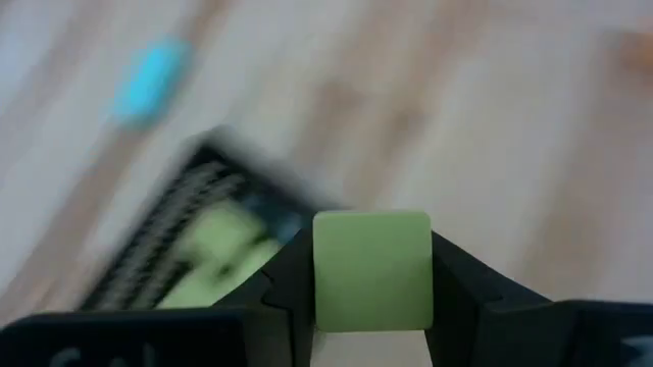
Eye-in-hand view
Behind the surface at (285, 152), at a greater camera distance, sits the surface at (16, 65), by 0.043 m.
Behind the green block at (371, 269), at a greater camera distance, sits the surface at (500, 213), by 0.124 m.
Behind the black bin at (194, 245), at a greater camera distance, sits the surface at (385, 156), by 0.034 m.
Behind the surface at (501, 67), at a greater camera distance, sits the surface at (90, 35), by 0.046 m.
